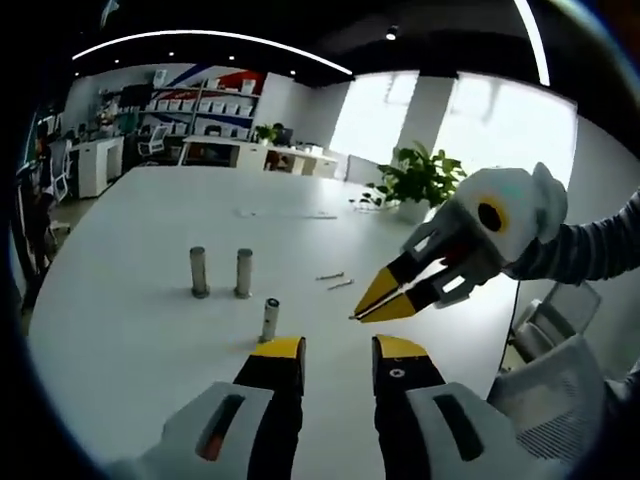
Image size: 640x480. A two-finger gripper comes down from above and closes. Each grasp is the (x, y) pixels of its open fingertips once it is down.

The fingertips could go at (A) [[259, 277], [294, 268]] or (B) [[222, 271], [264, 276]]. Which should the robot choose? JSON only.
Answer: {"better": "B", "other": "misses"}

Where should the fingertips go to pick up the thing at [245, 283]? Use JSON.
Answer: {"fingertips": [[227, 271], [259, 274]]}

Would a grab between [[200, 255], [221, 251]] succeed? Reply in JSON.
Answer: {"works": false, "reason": "misses"}

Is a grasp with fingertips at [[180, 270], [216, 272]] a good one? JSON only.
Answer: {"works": true}

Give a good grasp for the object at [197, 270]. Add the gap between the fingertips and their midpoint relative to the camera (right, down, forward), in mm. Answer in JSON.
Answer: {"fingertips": [[186, 273], [210, 269]], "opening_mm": 33, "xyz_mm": [-164, 33, 219]}

